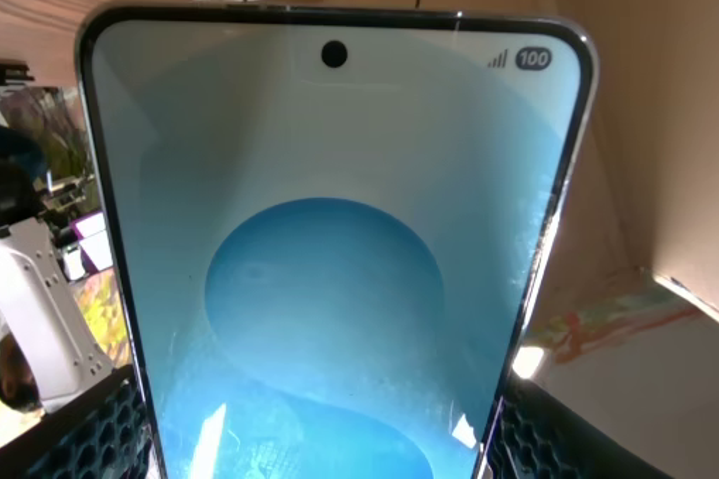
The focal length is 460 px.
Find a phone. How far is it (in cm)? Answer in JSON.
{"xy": [338, 144], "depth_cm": 6.4}
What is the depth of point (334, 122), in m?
0.063
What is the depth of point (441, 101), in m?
0.062
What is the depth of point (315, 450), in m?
0.092
